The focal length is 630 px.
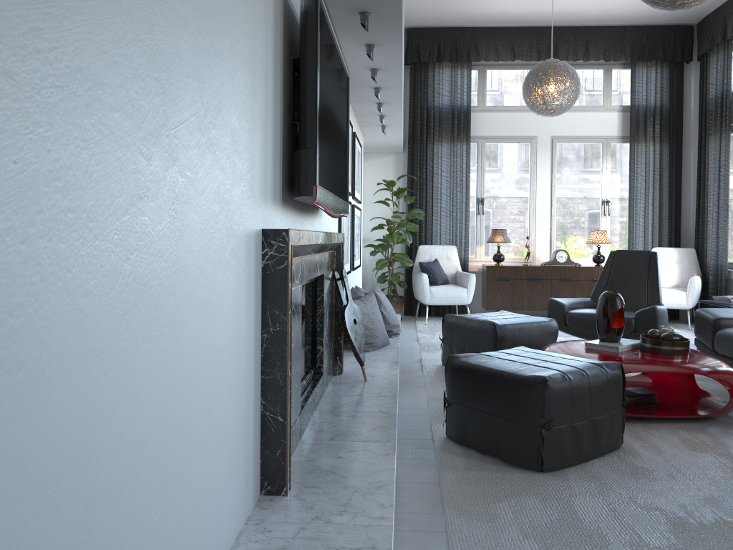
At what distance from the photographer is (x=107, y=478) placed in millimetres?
871

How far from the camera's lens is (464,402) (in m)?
2.70

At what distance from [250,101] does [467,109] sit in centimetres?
586

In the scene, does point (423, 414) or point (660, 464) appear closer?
point (660, 464)

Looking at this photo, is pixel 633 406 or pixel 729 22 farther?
pixel 729 22

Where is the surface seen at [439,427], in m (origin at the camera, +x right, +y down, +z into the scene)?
(0.35, 0.84, 2.99)

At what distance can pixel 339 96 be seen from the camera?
9.08ft

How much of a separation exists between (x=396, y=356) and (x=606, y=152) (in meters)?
4.52

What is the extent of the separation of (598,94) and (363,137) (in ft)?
9.72

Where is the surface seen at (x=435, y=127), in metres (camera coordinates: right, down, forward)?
(0.79, -1.39, 7.22)

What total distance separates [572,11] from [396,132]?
2.49 metres

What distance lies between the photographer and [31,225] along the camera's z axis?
0.69 metres

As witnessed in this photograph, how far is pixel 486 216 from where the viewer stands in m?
7.36

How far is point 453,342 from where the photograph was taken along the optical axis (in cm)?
428

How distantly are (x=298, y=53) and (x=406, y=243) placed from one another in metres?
4.61

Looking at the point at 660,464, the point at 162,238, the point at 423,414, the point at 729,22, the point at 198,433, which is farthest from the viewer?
the point at 729,22

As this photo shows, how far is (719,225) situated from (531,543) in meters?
5.68

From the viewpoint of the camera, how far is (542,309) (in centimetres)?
683

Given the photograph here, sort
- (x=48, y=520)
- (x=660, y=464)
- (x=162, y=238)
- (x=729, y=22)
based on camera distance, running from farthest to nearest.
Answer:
(x=729, y=22)
(x=660, y=464)
(x=162, y=238)
(x=48, y=520)

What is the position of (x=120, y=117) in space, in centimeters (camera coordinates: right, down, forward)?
(-35, -19, 90)

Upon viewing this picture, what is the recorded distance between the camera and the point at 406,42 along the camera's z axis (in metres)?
7.36

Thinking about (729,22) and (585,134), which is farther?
(585,134)

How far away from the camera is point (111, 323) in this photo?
0.88m
